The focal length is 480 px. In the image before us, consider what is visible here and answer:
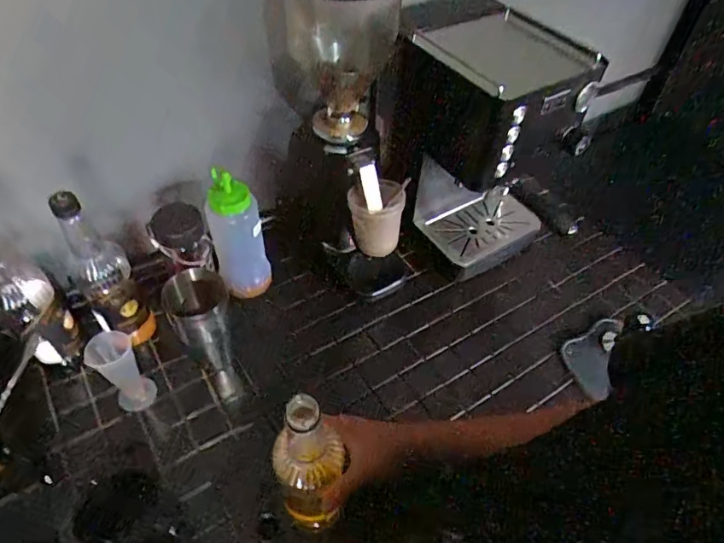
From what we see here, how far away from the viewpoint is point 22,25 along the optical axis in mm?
623

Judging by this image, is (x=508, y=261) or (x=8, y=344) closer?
(x=8, y=344)

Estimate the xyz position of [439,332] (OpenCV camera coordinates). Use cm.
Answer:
(13.5, 10.6, 83.5)

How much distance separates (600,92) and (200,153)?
0.637 meters

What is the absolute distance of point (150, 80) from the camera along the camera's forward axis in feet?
2.342

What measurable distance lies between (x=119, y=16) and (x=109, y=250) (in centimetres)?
31.3

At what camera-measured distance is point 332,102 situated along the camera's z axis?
687 mm

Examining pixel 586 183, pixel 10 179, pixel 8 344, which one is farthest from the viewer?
pixel 586 183

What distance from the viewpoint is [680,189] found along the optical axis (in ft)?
2.828

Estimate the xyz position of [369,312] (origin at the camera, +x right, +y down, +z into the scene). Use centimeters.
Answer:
(1.3, 7.3, 84.6)

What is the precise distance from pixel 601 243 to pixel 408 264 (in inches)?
14.96

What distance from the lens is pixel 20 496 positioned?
0.614 metres

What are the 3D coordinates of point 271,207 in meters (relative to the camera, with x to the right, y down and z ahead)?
(-0.161, -0.113, 0.847)

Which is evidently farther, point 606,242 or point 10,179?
point 606,242

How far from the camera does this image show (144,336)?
757mm

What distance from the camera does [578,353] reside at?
31.63 inches

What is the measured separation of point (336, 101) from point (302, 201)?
198 mm

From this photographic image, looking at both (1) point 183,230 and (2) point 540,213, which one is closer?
(1) point 183,230

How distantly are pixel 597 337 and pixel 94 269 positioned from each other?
0.791m

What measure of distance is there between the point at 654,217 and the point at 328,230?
0.614m

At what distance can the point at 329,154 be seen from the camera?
735mm

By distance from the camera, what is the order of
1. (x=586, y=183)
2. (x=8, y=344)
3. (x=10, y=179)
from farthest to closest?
1. (x=586, y=183)
2. (x=10, y=179)
3. (x=8, y=344)

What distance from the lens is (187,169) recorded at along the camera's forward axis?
81.5 centimetres
